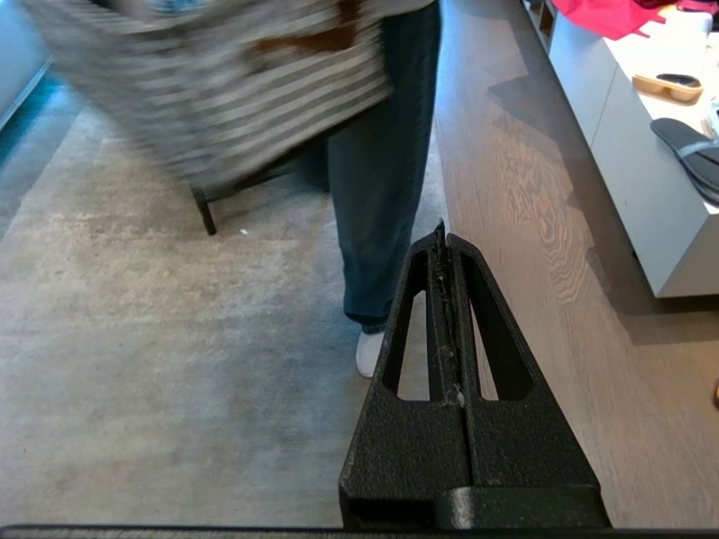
Tell me how far into the scene pixel (38, 92) sits, measured from the camera. Answer in feet.
around 7.4 feet
Which is nearer to the camera, would you say: pixel (131, 192) or pixel (306, 260)?
pixel (306, 260)
In the actual world, pixel (561, 91) is how far from pixel (575, 168) (feet)?
around 1.6 feet
